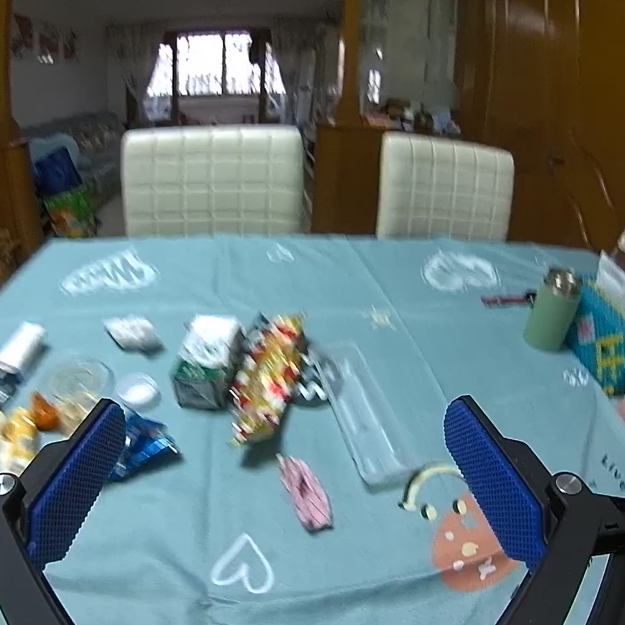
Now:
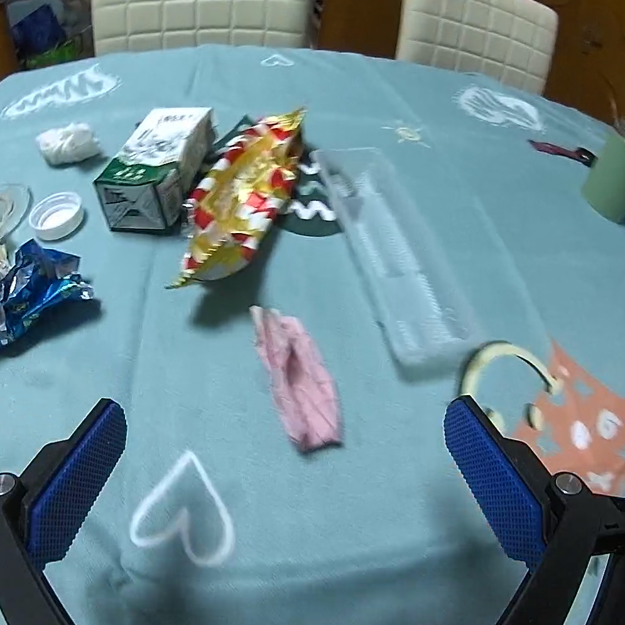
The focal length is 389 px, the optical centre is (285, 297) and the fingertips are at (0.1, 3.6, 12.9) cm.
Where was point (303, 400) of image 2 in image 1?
[309, 505]
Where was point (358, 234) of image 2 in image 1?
[340, 405]
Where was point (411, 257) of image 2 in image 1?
[374, 418]
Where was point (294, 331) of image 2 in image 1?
[302, 468]
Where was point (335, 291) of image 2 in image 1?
[326, 444]
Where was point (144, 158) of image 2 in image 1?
[200, 359]
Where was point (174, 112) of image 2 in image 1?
[213, 319]
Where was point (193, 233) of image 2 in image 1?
[239, 413]
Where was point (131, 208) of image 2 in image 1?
[195, 393]
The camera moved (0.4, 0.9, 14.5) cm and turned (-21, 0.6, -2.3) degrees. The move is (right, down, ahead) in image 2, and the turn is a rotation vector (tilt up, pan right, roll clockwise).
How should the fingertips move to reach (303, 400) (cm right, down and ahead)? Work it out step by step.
In image 1: (309, 505)
Lens distortion: too large to triangulate
Depth ≈ 16.2 cm
Right of the camera = (x − centre x) × depth / focal length = (303 − 285) × 16.2 / 389 = 0.7 cm
Down from the camera = (y − centre y) × depth / focal length = (400 − 297) × 16.2 / 389 = 4.3 cm
From the fingertips = (right, down, depth) − fingertips = (0.7, 4.3, 16.2) − (0.1, 3.6, 12.9) = (0.6, 0.7, 3.3) cm
Between the fingers? no
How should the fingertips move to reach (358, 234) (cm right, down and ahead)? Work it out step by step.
In image 1: (340, 405)
Lens distortion: too large to triangulate
Depth ≈ 24.1 cm
Right of the camera = (x − centre x) × depth / focal length = (358 − 285) × 24.1 / 389 = 4.5 cm
Down from the camera = (y − centre y) × depth / focal length = (234 − 297) × 24.1 / 389 = -3.9 cm
From the fingertips = (right, down, depth) − fingertips = (4.5, -3.9, 24.1) − (0.1, 3.6, 12.9) = (4.4, -7.5, 11.2) cm
Between the fingers? no
